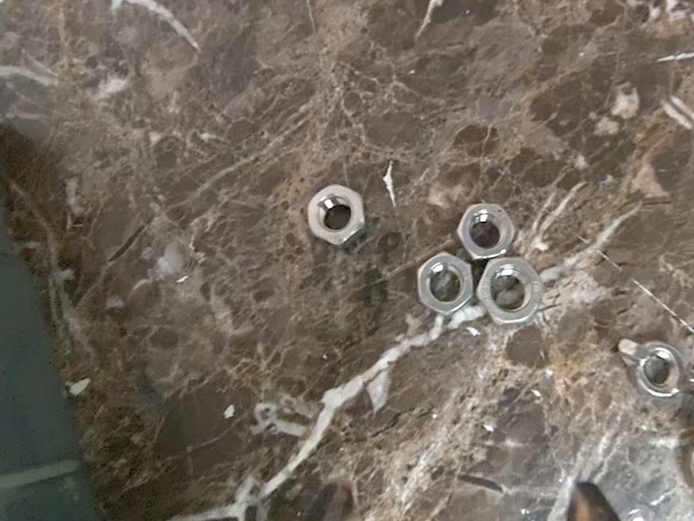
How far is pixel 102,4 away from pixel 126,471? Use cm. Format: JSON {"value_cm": 18.8}
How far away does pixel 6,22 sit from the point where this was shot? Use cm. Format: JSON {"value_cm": 25.1}
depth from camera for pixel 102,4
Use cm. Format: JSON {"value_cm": 24.5}
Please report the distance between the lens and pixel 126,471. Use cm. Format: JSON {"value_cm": 20.0}
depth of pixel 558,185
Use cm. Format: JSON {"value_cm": 18.8}
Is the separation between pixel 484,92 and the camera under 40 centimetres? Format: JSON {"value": true}
